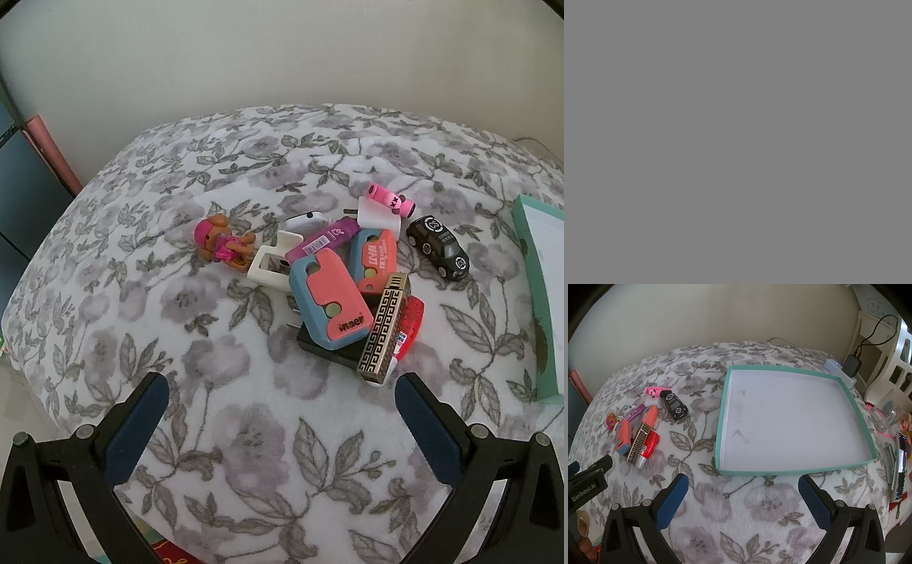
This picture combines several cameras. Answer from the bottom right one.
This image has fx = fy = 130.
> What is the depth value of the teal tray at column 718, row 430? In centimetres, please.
19 cm or so.
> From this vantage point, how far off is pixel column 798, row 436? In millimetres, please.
Depth: 207 mm.
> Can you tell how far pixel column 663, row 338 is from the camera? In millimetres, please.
The depth is 396 mm.
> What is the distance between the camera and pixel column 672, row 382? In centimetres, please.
Maybe 29 cm.
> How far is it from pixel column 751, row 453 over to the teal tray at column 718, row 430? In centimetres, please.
6 cm
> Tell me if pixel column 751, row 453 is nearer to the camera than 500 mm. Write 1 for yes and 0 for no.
1
